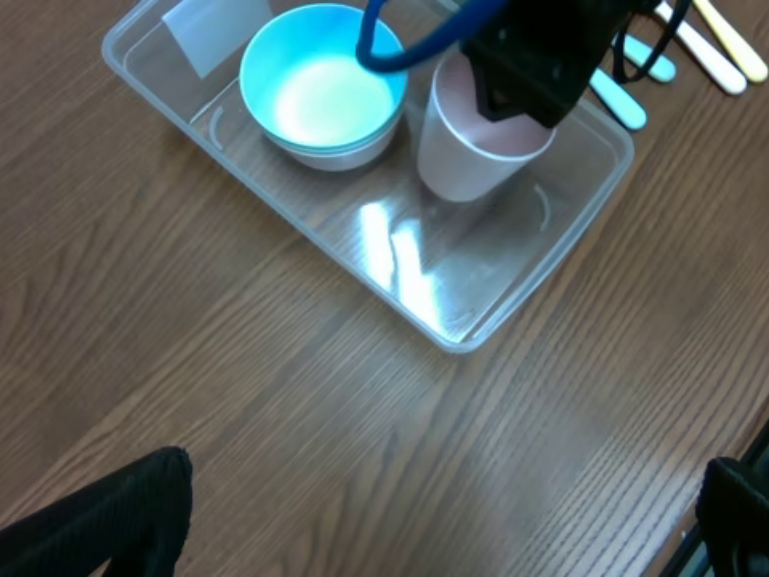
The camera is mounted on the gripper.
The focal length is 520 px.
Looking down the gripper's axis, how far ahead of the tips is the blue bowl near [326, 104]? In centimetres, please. Around 37.0 centimetres to go.
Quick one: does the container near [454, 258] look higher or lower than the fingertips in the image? The container near [454, 258] is higher in the image.
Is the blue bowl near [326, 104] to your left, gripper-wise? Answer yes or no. yes
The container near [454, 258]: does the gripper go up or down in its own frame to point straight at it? Move the gripper down.
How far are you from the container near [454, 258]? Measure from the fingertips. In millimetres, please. It's 321 millimetres.
